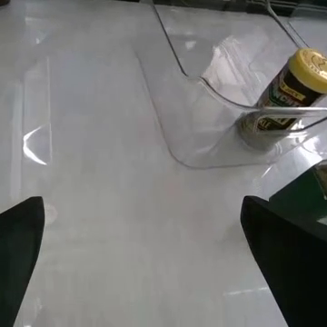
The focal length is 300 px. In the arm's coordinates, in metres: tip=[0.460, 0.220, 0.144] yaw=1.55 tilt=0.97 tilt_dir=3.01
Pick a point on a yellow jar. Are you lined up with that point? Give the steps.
Yellow jar: pixel (301, 91)
Going straight down, the gripper lands at: (105, 293)
Error right in the picture ≈ 0.178 m
Error up in the picture ≈ 0.174 m
Picture right, in the arm's axes = (cos(yaw), sin(yaw)) = (cos(1.55), sin(1.55)) = (0.021, 1.000)
Picture up, in the arm's axes = (-sin(yaw), cos(yaw)) = (-1.000, 0.021)
Move = error right × picture right + error up × picture up = 0.178 × (0.021, 1.000) + 0.174 × (-1.000, 0.021) = (-0.170, 0.182) m
Target = tip + move = (0.460, 0.220) + (-0.170, 0.182) = (0.290, 0.402) m
Length of the move = √((-0.170)² + 0.182²) = 0.249 m
Lined up (within 0.02 m)? 0.249 ≥ 0.02, so no
